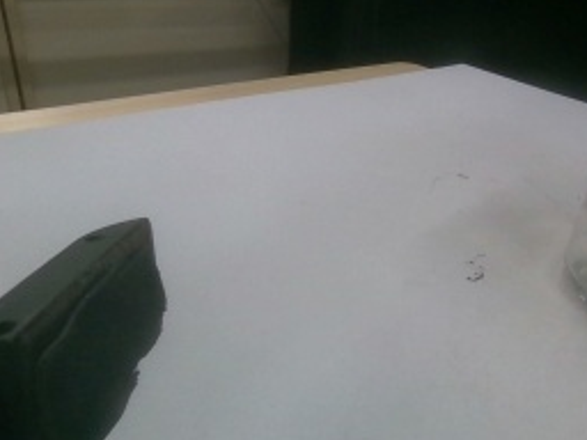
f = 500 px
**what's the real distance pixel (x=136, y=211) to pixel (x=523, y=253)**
23.1 centimeters

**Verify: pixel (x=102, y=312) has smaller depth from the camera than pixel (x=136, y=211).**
yes

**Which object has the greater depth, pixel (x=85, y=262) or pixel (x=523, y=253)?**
pixel (x=523, y=253)

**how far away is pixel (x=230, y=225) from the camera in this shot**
29.4 centimeters

